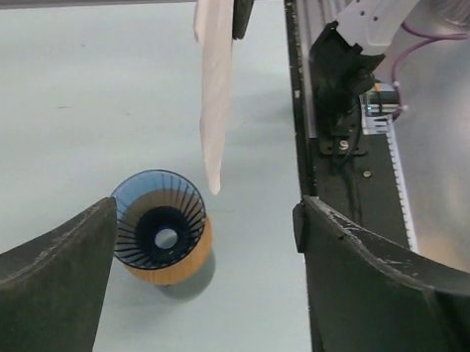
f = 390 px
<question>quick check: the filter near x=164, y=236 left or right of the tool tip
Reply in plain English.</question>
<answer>The side of the gripper that the filter near x=164, y=236 is on is the left.</answer>
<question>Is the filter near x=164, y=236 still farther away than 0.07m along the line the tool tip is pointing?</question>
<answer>yes</answer>
